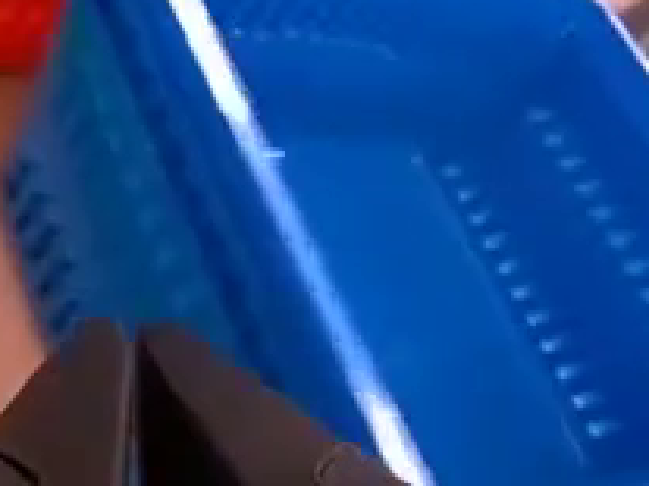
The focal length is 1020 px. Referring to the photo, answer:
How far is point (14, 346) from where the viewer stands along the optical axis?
7.16 inches

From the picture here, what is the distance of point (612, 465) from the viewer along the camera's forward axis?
0.842ft

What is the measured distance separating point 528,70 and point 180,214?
0.468 ft

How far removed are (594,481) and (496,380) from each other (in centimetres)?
2.9

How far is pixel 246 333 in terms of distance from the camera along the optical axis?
0.476ft

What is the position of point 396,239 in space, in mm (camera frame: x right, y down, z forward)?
(16, -1, 262)

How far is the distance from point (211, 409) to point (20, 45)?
0.471 ft

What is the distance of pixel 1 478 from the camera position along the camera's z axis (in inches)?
2.71

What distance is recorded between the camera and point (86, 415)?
0.265 ft

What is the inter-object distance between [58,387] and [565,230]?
0.202 m

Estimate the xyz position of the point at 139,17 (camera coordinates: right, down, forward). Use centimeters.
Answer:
(-2.9, -3.5, 15.9)

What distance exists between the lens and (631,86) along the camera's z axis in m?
0.263

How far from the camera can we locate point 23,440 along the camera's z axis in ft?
0.247

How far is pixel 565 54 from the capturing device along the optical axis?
0.271m

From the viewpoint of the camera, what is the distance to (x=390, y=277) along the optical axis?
0.832ft

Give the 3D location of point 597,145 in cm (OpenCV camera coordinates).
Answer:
(6.2, -2.3, 26.8)
